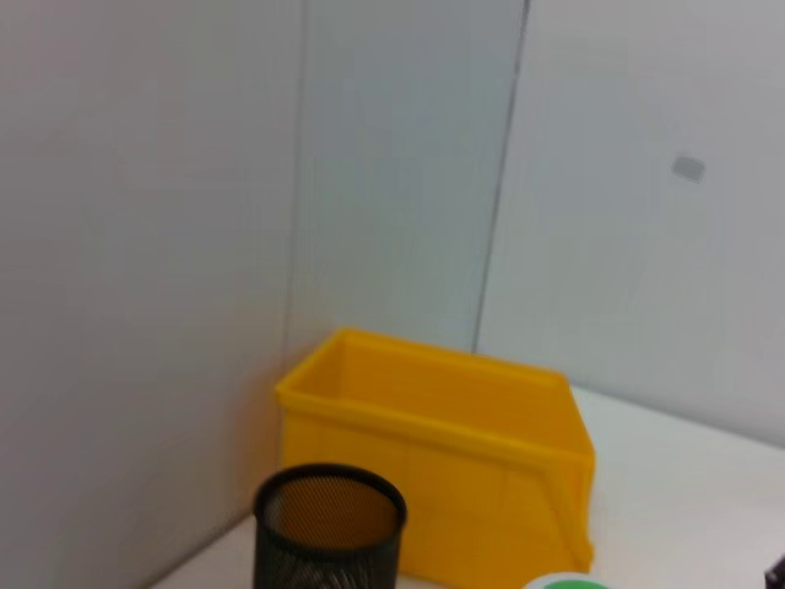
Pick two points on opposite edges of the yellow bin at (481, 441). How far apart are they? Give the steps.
True span ≈ 22.2 cm
Edges: (284, 434), (588, 497)
Span in the image = √((588 - 284)² + (497 - 434)²) = 310 px
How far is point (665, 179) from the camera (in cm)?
79.0
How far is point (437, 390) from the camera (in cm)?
60.0
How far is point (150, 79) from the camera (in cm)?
38.6
